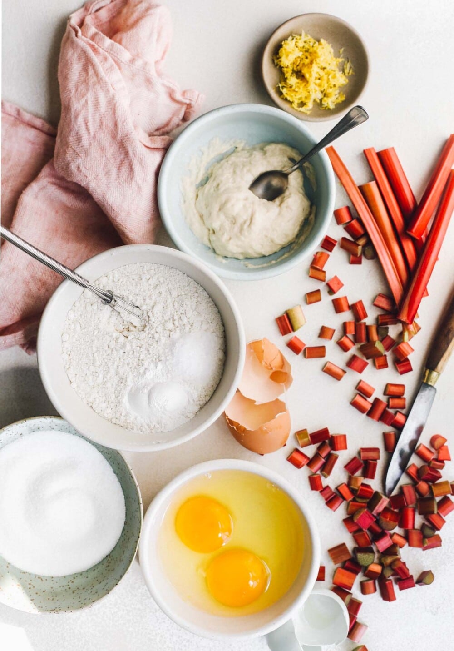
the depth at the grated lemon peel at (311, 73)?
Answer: Approximately 61.8 cm.
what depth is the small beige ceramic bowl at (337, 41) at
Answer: The small beige ceramic bowl at (337, 41) sits about 63.1 cm away.
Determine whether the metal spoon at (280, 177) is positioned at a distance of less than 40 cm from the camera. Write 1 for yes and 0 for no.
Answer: 0
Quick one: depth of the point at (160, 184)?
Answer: The point at (160, 184) sits about 60.1 cm away.
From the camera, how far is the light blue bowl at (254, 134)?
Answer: About 63.1 cm from the camera.
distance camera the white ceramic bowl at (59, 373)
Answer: 58.6 cm or so.
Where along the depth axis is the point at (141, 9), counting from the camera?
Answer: 61.4 cm, roughly.
